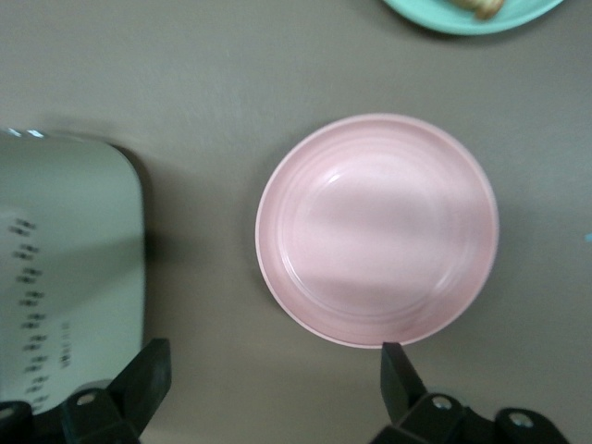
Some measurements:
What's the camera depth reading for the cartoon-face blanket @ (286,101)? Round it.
This image doesn't seem to have a cartoon-face blanket in it.
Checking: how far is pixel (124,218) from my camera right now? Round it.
0.28 metres.
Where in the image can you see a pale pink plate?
(377,229)
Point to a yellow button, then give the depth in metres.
No yellow button in view, so I can't say.
